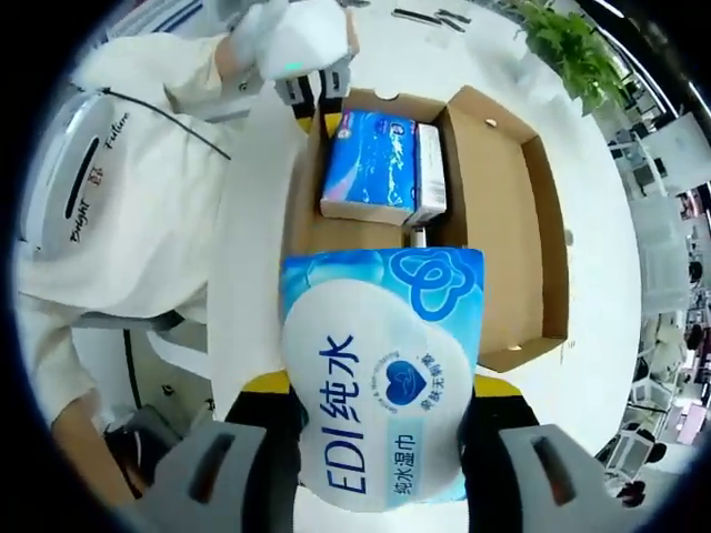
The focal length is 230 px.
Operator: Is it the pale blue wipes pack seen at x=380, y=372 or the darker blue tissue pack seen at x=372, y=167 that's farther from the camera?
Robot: darker blue tissue pack
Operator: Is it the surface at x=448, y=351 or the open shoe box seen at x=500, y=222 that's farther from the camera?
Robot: open shoe box seen at x=500, y=222
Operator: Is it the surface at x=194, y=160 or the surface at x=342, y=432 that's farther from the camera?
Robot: surface at x=194, y=160
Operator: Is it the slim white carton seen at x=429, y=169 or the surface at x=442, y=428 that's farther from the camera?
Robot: slim white carton seen at x=429, y=169
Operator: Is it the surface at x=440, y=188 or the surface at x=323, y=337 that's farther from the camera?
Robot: surface at x=440, y=188
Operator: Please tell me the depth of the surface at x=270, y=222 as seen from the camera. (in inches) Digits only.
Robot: 10.5
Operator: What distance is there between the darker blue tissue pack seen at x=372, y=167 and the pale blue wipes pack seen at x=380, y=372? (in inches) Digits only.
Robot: 8.4
